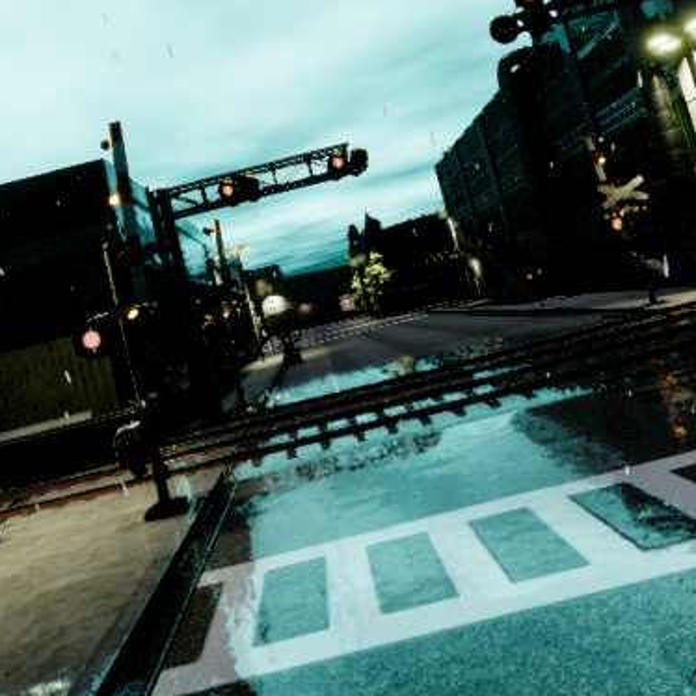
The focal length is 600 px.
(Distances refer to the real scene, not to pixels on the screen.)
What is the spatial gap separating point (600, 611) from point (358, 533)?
3.78 metres

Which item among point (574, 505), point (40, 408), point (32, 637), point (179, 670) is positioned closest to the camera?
point (179, 670)

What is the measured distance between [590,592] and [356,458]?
7.23m

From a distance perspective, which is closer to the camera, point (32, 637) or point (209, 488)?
point (32, 637)

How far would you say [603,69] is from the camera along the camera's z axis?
29.3 m

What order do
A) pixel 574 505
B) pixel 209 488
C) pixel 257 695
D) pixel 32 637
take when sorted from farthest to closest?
1. pixel 209 488
2. pixel 574 505
3. pixel 32 637
4. pixel 257 695

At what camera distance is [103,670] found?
624 cm

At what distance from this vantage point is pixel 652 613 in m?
5.80

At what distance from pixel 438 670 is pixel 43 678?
159 inches

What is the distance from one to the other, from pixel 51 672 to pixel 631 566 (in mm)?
6047

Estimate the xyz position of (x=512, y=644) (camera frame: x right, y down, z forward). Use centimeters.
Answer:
(139, 253, 578)

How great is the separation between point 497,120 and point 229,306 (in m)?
29.8

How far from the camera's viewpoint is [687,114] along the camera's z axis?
24.7 m

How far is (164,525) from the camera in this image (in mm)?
10692

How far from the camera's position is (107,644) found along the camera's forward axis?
6.77 m

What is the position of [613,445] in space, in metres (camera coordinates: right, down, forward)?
(4.17, 1.46, 10.29)

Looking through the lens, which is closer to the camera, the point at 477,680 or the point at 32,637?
the point at 477,680

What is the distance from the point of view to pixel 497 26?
13422 millimetres

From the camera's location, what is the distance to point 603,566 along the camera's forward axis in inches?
265

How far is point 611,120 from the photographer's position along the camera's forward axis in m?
29.9

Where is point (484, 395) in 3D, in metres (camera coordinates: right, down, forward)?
(3.13, 1.00, 14.69)

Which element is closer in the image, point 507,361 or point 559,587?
point 559,587

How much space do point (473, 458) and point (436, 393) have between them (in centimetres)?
546
